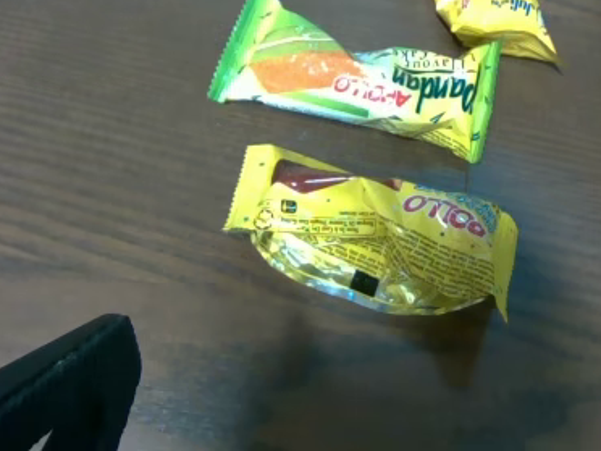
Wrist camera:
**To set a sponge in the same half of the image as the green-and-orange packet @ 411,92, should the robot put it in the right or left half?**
right

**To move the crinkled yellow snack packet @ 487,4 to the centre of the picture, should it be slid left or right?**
left

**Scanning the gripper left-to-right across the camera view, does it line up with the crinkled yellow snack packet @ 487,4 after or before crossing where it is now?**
after

